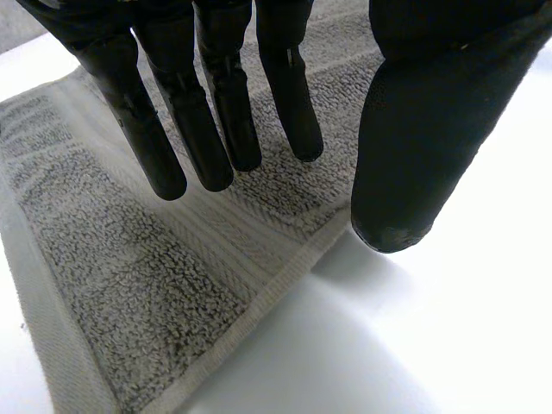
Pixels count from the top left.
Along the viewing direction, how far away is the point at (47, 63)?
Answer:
53.4 cm.
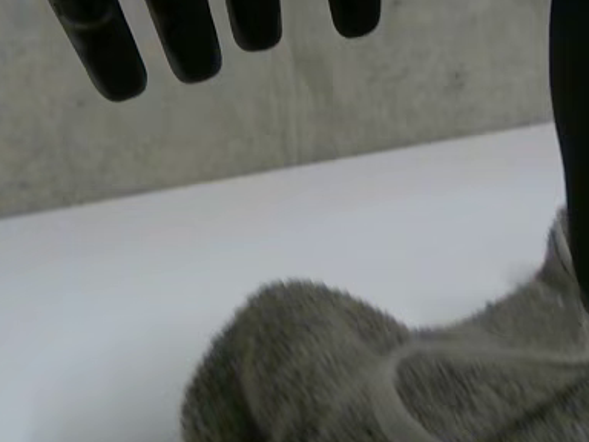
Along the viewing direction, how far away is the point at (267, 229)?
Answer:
54.6 cm.
